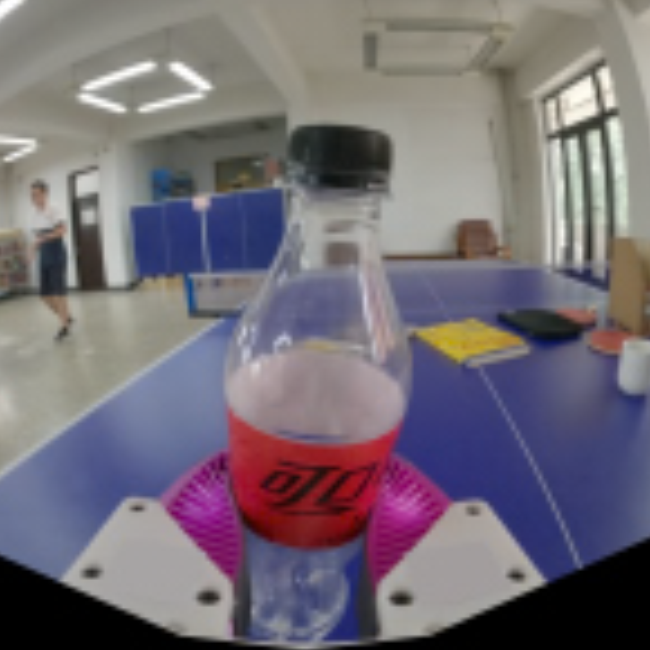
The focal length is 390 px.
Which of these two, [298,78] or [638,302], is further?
[298,78]

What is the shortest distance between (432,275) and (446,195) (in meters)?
4.750

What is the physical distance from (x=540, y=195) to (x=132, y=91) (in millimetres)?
6934

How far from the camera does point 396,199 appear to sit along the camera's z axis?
6.192 m

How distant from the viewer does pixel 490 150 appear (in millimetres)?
5755

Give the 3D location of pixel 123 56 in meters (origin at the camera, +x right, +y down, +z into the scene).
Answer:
(-2.616, -3.474, 3.693)

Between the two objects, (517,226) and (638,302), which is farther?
(517,226)

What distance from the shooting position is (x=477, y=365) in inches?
31.49

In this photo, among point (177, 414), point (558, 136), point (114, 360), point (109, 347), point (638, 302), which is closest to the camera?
point (177, 414)

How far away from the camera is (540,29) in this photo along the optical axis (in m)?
3.381

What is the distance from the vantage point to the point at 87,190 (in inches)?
269.54

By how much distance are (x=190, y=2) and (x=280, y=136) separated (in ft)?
19.125

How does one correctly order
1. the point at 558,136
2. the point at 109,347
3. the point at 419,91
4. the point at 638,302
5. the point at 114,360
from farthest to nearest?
the point at 419,91 → the point at 558,136 → the point at 109,347 → the point at 114,360 → the point at 638,302

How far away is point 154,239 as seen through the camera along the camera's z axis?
655.6 centimetres

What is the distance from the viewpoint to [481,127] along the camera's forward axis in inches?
223.01

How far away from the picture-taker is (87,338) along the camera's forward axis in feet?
13.406

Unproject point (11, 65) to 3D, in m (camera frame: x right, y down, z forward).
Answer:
(-3.317, -2.685, 2.332)

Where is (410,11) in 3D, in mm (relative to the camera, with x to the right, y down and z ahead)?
(1078, -3662, 3432)

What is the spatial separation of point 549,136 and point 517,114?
37.37 inches

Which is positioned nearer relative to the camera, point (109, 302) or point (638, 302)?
point (638, 302)

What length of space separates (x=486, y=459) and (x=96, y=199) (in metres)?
8.565

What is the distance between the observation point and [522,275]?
183.0cm

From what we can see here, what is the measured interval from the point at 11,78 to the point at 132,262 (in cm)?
486.0
